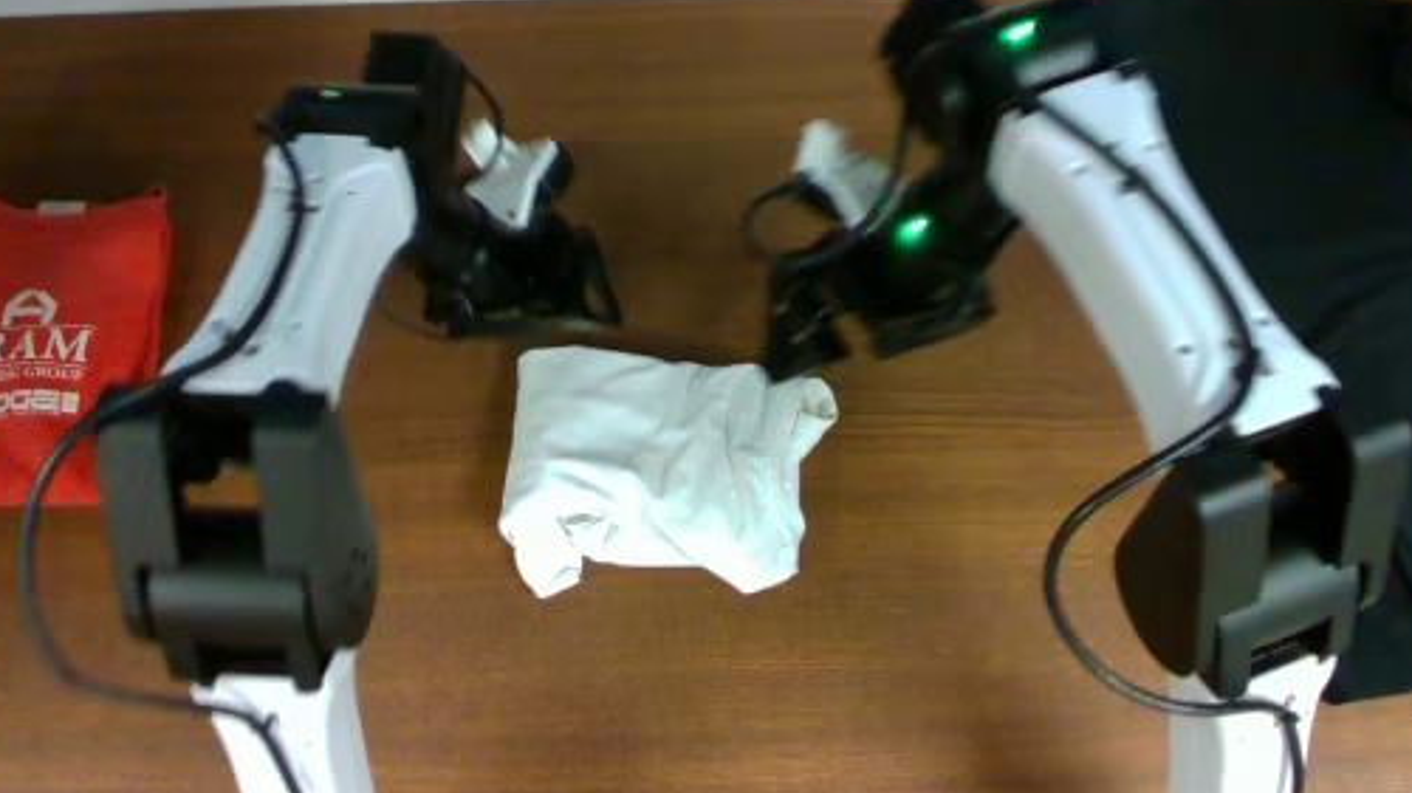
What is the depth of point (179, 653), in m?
0.549
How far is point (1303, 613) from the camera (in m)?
0.533
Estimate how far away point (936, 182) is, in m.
0.681
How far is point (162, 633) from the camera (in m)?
0.543
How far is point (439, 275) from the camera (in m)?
0.780
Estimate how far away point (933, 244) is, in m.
0.690
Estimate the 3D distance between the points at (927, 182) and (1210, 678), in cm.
29.2
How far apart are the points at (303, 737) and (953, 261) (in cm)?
40.1
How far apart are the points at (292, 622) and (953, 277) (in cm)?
38.1
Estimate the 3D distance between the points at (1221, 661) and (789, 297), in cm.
29.6
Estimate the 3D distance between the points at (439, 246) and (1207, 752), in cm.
49.4
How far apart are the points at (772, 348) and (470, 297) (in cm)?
19.7
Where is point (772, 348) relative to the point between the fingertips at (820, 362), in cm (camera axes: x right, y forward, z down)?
-3.1, -4.9, -0.8
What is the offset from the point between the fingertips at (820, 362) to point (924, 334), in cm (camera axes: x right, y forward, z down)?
5.6, -6.1, -1.6
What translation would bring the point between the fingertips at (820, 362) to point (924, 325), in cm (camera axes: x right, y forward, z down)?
5.5, -6.6, -2.0
